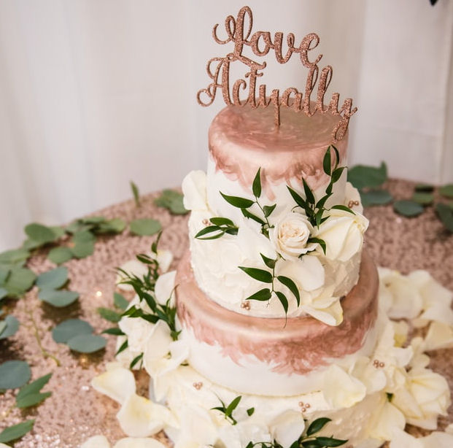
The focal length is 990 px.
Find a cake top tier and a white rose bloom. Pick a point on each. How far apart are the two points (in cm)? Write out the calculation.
Cake top tier: pixel (273, 145), depth ≈ 105.2 cm
White rose bloom: pixel (423, 398), depth ≈ 120.0 cm
Difference across the image ≈ 35.0 cm
Depth difference = 120.0 - 105.2 = 14.8 cm
Distance = √(difference across the image² + depth difference²) = √(35.0² + 14.8²) = 38.0 cm
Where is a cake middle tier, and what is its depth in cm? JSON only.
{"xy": [273, 338], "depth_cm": 108.5}
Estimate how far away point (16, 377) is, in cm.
129.5
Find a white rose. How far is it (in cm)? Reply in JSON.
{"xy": [342, 234], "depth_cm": 103.7}
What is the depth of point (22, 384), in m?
1.287
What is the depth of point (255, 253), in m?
1.039
